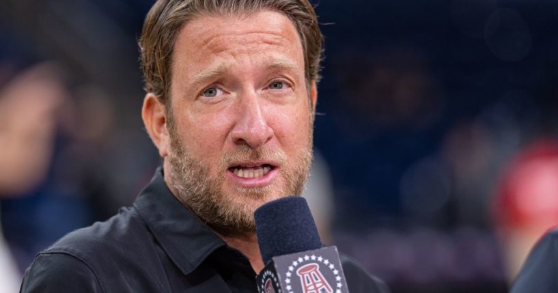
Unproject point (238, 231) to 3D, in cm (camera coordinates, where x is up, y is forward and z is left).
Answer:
(-17, 333, 8)

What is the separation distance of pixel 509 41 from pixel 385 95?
145cm

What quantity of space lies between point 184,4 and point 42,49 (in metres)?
5.21

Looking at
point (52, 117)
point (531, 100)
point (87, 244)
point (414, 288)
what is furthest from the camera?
point (531, 100)

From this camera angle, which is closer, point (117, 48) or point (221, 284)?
point (221, 284)

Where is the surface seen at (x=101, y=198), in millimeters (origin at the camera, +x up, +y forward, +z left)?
(-252, 7910, 862)

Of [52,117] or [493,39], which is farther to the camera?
[493,39]

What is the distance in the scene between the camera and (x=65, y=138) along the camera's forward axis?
7562 millimetres

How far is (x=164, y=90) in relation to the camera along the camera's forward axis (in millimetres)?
3516

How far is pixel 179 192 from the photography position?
3.40m

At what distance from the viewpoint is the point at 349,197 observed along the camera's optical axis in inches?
433

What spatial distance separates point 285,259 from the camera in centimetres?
241

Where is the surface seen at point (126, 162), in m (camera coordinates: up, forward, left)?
(-0.08, 8.66, 0.81)

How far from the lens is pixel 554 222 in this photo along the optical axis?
28.3 feet

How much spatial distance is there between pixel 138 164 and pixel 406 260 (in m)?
1.77

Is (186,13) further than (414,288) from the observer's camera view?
No

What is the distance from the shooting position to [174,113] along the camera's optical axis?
3.39m

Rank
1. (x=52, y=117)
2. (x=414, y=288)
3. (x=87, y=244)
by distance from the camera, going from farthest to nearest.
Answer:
(x=414, y=288), (x=52, y=117), (x=87, y=244)

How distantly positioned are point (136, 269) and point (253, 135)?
1.16 feet

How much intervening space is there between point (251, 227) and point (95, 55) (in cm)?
609

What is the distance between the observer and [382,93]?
12.4 metres

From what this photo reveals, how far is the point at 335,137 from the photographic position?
38.5 feet

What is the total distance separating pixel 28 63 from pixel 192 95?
16.8ft
